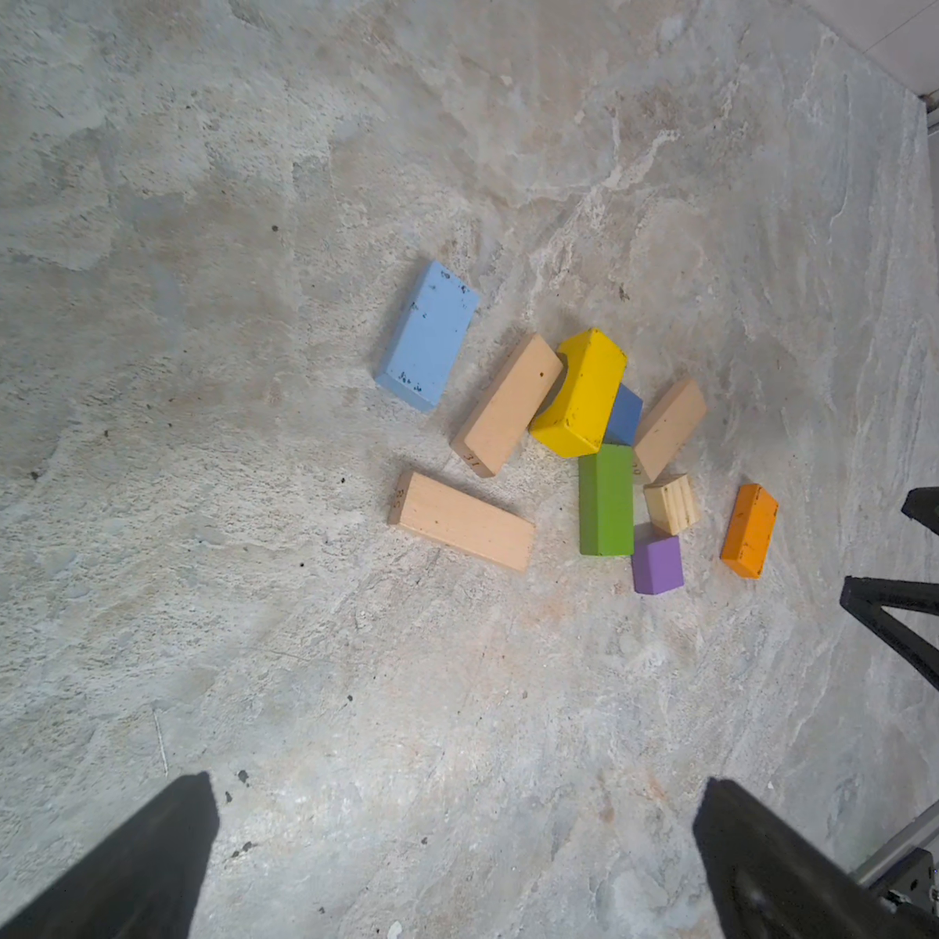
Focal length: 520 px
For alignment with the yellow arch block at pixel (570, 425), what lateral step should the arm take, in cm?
right: 6.2 centimetres
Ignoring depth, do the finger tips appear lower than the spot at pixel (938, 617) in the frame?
yes
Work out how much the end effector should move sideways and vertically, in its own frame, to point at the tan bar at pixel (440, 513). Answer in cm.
left: 0.6 centimetres, then down: 2.9 centimetres
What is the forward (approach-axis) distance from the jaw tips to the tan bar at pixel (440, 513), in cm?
15.8 centimetres
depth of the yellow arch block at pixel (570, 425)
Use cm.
27.1 centimetres
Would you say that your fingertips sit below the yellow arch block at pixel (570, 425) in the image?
yes
